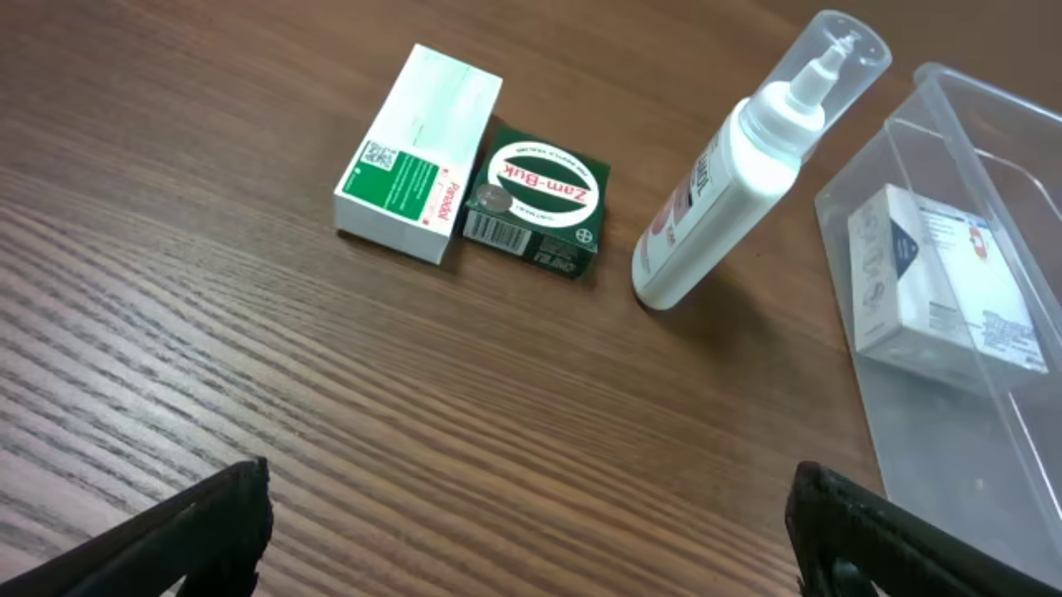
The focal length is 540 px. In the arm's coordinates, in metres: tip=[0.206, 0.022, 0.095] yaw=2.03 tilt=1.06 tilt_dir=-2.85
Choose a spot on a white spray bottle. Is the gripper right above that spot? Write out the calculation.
White spray bottle: pixel (747, 168)
Going straight down, the gripper lands at: (432, 566)
Offset right in the image ≈ 0.089 m
Offset up in the image ≈ 0.127 m
Image right, in the arm's axes = (cos(yaw), sin(yaw)) = (cos(2.03), sin(2.03)) = (-0.443, 0.896)
Image up, in the arm's axes = (-sin(yaw), cos(yaw)) = (-0.896, -0.443)
Move = offset right × image right + offset up × image up = 0.089 × (-0.443, 0.896) + 0.127 × (-0.896, -0.443) = (-0.153, 0.023) m
Target = tip + move = (0.206, 0.022) + (-0.153, 0.023) = (0.053, 0.045) m
Length of the move = √((-0.153)² + 0.023²) = 0.155 m
Lined up (within 0.02 m)? 0.155 ≥ 0.02, so no
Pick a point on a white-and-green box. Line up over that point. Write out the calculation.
White-and-green box: pixel (400, 189)
Going straight down, the gripper lands at: (432, 566)
Offset right in the image ≈ -0.033 m
Offset up in the image ≈ 0.143 m
Image right, in the arm's axes = (cos(yaw), sin(yaw)) = (cos(2.03), sin(2.03)) = (-0.443, 0.896)
Image up, in the arm's axes = (-sin(yaw), cos(yaw)) = (-0.896, -0.443)
Move = offset right × image right + offset up × image up = -0.033 × (-0.443, 0.896) + 0.143 × (-0.896, -0.443) = (-0.114, -0.093) m
Target = tip + move = (0.206, 0.022) + (-0.114, -0.093) = (0.092, -0.071) m
Length of the move = √((-0.114)² + (-0.093)²) = 0.147 m
Lined up already (within 0.02 m)? 0.147 ≥ 0.02, so no
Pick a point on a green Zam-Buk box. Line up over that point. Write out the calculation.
Green Zam-Buk box: pixel (536, 199)
Going straight down, the gripper lands at: (432, 566)
Offset right in the image ≈ 0.029 m
Offset up in the image ≈ 0.156 m
Image right, in the arm's axes = (cos(yaw), sin(yaw)) = (cos(2.03), sin(2.03)) = (-0.443, 0.896)
Image up, in the arm's axes = (-sin(yaw), cos(yaw)) = (-0.896, -0.443)
Move = offset right × image right + offset up × image up = 0.029 × (-0.443, 0.896) + 0.156 × (-0.896, -0.443) = (-0.153, -0.043) m
Target = tip + move = (0.206, 0.022) + (-0.153, -0.043) = (0.053, -0.021) m
Length of the move = √((-0.153)² + (-0.043)²) = 0.159 m
Lined up already (within 0.02 m)? 0.159 ≥ 0.02, so no
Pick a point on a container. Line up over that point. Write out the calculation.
Container: pixel (964, 150)
Going straight down, the gripper lands at: (432, 566)
Offset right in the image ≈ 0.220 m
Offset up in the image ≈ 0.177 m
Image right, in the arm's axes = (cos(yaw), sin(yaw)) = (cos(2.03), sin(2.03)) = (-0.443, 0.896)
Image up, in the arm's axes = (-sin(yaw), cos(yaw)) = (-0.896, -0.443)
Move = offset right × image right + offset up × image up = 0.220 × (-0.443, 0.896) + 0.177 × (-0.896, -0.443) = (-0.256, 0.119) m
Target = tip + move = (0.206, 0.022) + (-0.256, 0.119) = (-0.050, 0.141) m
Length of the move = √((-0.256)² + 0.119²) = 0.282 m
Lined up already (within 0.02 m)? 0.282 ≥ 0.02, so no
